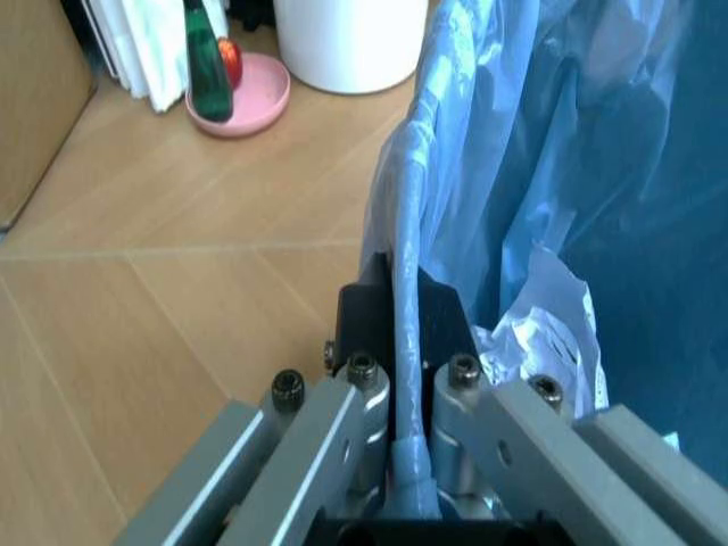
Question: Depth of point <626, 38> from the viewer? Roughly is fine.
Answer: 17 centimeters

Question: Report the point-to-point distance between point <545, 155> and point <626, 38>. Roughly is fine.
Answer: 5 centimeters

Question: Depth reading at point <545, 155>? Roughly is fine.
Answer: 21 centimeters

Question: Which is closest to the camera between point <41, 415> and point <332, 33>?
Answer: point <41, 415>

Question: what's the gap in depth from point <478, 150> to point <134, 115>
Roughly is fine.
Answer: 55 centimeters

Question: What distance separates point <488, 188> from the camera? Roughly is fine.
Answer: 21 centimeters

